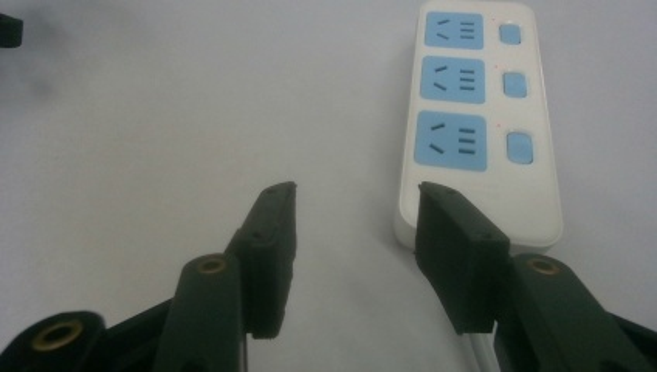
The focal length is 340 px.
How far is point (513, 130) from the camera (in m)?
0.167
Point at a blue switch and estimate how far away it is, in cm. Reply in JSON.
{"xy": [518, 140], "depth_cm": 16.4}
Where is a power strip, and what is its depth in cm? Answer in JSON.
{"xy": [478, 149], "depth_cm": 16.3}
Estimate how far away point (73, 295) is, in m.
0.174
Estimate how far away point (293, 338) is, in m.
0.156
